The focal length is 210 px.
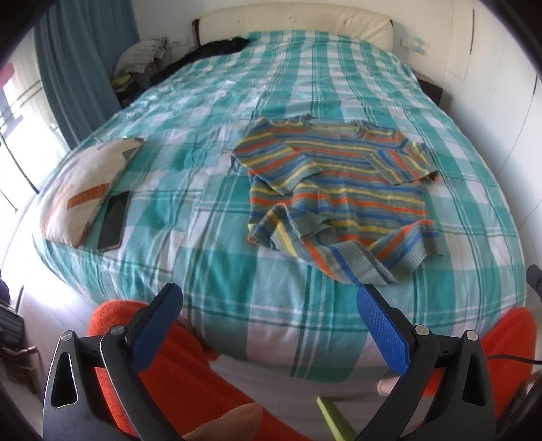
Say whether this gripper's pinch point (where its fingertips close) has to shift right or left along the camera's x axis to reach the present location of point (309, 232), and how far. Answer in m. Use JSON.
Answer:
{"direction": "right", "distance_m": 0.058}

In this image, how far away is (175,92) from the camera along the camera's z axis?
85.7cm

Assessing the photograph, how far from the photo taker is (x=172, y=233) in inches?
13.48

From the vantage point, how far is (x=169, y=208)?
377 millimetres

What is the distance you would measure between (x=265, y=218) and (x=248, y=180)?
0.115m

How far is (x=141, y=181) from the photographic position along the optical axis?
0.442m

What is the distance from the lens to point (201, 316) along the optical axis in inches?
11.17

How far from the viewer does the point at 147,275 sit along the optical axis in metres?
0.300

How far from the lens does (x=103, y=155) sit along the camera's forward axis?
435 mm

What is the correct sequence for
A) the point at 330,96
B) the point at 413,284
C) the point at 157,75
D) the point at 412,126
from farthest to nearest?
the point at 157,75 > the point at 330,96 > the point at 412,126 > the point at 413,284

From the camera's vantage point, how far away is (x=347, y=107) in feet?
1.766

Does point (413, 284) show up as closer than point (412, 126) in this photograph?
Yes

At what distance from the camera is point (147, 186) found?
16.74 inches

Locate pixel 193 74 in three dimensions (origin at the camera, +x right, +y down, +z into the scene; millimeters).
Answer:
(-503, -1012, 1072)

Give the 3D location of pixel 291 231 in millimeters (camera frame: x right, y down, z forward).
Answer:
(34, 10, 300)

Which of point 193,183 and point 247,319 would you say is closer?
point 247,319

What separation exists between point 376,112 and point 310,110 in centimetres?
21.8

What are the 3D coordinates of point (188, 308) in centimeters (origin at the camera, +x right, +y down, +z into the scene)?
(-12.1, 12.8, 28.6)

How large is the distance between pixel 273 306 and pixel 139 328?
0.745 feet

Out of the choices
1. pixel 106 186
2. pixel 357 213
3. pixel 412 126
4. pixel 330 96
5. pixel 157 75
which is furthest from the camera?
pixel 157 75

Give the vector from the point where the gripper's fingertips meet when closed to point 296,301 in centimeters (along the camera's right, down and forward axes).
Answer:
(4.0, 7.0, 14.3)

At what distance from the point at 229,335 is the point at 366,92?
936mm

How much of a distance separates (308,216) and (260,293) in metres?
0.134

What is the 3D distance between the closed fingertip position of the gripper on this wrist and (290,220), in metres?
0.173

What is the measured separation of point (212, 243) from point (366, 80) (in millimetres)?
1063

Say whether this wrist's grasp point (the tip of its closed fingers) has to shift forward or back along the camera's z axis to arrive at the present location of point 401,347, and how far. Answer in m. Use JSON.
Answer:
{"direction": "back", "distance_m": 0.072}

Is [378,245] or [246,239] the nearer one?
[378,245]
